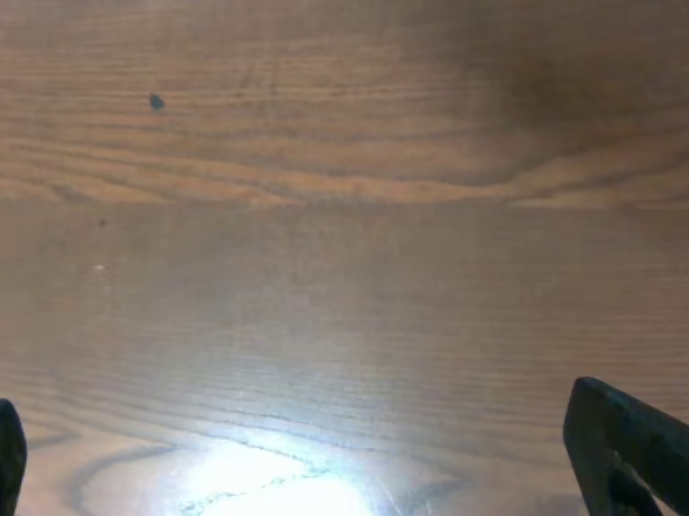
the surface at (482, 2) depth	39.1 centimetres
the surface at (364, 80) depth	39.4 centimetres
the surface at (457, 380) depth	36.8 centimetres
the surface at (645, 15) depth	37.8 centimetres
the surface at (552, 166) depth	37.5 centimetres
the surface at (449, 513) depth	36.0 centimetres
